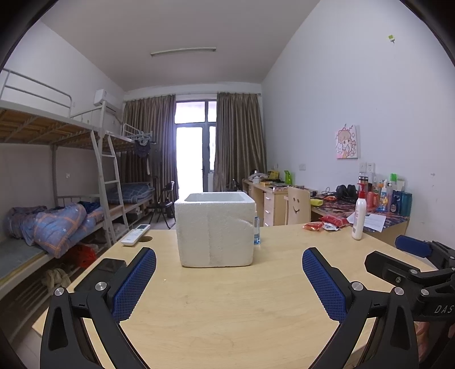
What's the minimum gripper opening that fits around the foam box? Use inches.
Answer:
6.7
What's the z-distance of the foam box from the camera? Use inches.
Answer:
14.7
